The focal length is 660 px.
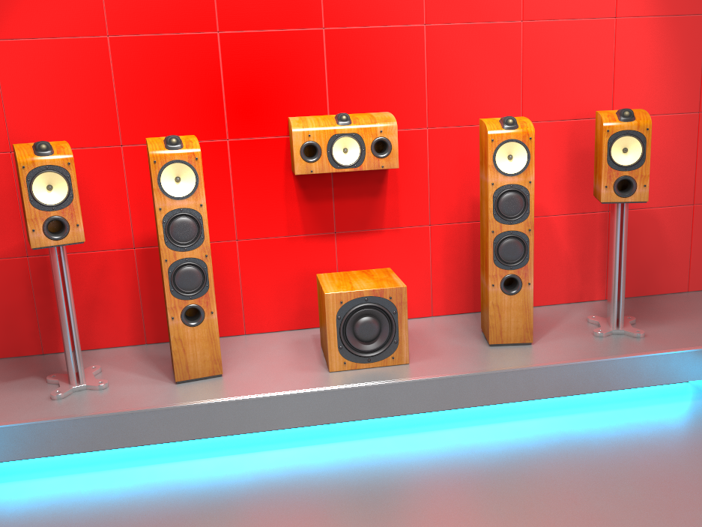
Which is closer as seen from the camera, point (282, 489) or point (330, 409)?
point (282, 489)

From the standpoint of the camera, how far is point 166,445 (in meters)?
2.86

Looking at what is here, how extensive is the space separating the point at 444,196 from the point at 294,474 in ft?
5.29

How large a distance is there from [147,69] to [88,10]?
0.35 m

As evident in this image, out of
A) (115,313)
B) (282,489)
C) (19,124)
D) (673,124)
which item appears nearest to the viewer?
(282,489)

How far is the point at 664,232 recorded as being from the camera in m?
3.68

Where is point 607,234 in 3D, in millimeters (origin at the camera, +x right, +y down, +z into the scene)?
(1401, -160, 3632)

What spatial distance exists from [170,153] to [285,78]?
31.7 inches

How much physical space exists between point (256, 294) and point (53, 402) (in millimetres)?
1077

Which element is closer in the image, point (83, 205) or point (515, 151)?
point (515, 151)

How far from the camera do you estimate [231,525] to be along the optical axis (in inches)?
90.4

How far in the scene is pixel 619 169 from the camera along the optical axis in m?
2.98

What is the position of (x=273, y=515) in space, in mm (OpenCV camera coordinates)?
(-270, 880, 2337)

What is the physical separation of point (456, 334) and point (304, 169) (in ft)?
3.62

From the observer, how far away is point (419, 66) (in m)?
3.28

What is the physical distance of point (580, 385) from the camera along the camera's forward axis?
9.55 feet

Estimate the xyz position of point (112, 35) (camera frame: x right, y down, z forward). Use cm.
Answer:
(-110, -105, 304)

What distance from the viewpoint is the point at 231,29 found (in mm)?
3111

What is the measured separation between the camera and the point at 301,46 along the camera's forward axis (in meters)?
3.17

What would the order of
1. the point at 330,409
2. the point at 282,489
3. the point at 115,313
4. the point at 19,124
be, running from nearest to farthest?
1. the point at 282,489
2. the point at 330,409
3. the point at 19,124
4. the point at 115,313

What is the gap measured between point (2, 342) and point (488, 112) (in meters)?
2.69

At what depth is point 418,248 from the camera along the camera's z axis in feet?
11.4

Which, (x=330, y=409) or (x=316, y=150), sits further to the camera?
(x=316, y=150)
